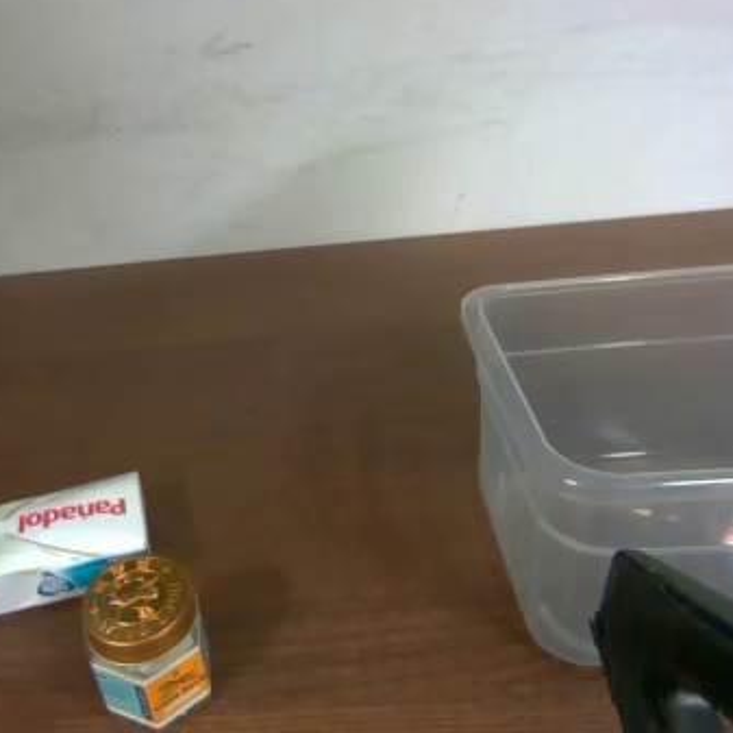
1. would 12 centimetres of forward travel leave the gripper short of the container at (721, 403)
Yes.
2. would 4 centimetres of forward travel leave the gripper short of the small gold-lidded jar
Yes.
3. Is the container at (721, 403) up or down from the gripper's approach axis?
Down.
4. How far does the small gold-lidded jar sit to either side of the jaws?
4.0 centimetres left.
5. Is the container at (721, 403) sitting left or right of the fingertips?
Right.
